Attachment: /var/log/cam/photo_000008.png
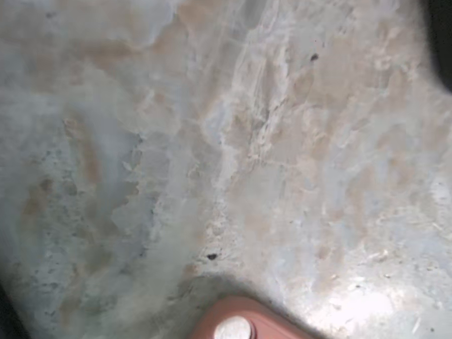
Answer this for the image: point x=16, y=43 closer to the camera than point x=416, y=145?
Yes
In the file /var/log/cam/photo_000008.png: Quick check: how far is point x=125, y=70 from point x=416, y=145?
Around 10.1 cm
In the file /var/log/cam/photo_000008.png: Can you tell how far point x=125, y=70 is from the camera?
Around 10.4 cm
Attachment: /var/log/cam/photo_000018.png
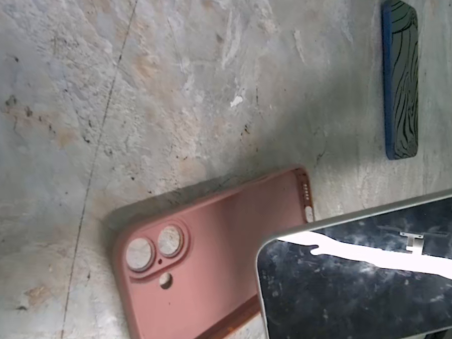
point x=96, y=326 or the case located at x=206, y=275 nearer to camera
Point x=96, y=326
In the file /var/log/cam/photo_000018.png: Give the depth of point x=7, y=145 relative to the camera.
Around 12.5 cm
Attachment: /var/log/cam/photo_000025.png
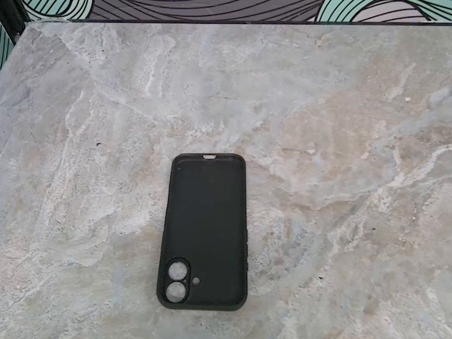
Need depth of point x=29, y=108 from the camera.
Around 41.2 cm
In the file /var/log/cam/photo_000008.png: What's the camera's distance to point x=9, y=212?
Around 9.9 cm
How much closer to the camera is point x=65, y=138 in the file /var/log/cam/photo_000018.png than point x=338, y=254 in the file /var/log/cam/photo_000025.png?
15.1 cm
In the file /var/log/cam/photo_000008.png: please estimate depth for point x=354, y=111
Around 11.8 cm
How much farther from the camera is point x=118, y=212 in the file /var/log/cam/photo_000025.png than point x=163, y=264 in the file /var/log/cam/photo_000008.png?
21.3 cm
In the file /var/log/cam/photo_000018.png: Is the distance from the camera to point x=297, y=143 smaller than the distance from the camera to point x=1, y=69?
No
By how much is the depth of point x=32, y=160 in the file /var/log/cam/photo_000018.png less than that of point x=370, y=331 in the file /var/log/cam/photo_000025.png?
12.0 cm
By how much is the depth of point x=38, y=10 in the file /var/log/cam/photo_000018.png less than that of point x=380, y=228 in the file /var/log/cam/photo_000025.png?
16.6 cm
